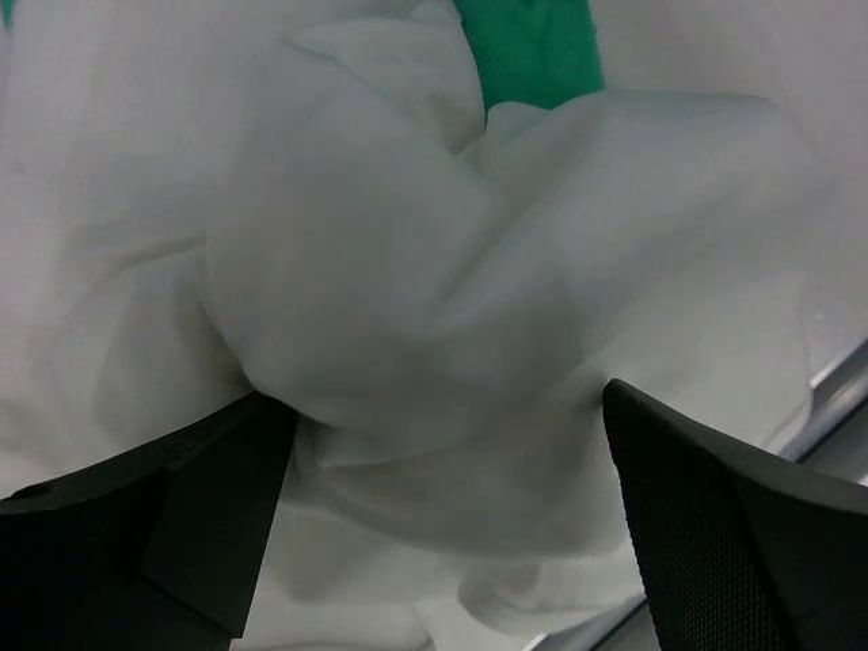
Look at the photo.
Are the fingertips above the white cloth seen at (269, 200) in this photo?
No
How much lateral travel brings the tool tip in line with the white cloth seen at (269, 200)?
Left 4.0 centimetres
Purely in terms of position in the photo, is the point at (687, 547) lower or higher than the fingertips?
Lower
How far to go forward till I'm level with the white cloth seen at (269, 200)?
1.6 centimetres
